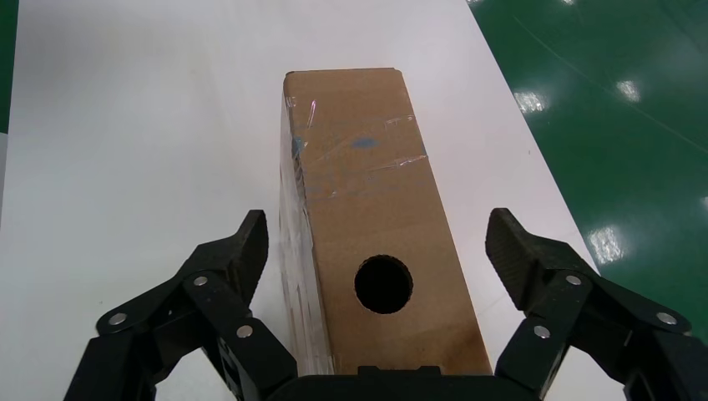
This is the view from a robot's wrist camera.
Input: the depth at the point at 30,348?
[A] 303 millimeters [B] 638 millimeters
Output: [A] 303 millimeters
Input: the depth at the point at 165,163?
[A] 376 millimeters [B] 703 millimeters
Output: [A] 376 millimeters
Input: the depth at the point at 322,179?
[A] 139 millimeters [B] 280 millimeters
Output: [A] 139 millimeters
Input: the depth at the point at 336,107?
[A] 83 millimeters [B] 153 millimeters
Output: [B] 153 millimeters
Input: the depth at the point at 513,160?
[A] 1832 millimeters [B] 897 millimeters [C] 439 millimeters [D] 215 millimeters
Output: [C] 439 millimeters
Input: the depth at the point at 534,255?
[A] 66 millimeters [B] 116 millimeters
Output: [B] 116 millimeters
